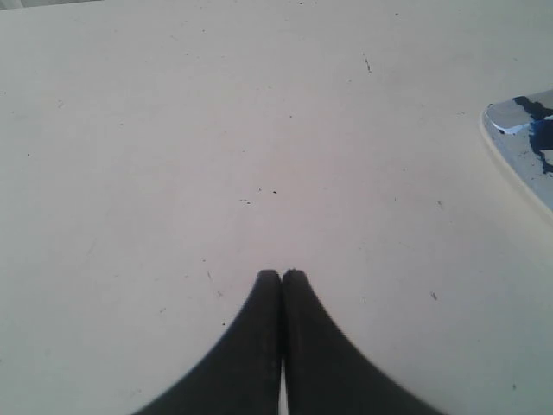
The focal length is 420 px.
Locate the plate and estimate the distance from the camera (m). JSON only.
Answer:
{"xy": [529, 147], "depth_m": 0.327}

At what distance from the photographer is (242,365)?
0.072 meters

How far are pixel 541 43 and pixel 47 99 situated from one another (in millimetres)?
513

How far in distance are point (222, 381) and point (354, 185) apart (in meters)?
0.260

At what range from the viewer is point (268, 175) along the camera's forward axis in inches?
12.96

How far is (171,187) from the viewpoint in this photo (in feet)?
1.072

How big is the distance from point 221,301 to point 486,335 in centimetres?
14.8

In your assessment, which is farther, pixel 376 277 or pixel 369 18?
pixel 369 18

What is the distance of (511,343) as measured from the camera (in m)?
0.227

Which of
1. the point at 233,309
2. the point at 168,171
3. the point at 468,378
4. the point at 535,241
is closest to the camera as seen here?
the point at 468,378

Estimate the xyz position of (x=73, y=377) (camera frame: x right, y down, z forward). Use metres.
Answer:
(-0.107, 0.101, 0.229)

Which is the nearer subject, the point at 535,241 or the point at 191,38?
the point at 535,241

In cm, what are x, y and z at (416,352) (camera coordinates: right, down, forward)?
(7.5, 8.7, 22.7)

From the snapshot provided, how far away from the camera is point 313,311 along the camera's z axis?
0.301 feet

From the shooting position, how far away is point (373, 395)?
6.3 centimetres

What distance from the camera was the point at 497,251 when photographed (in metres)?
0.269

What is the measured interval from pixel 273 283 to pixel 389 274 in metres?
0.172

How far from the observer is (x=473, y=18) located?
50.0 centimetres
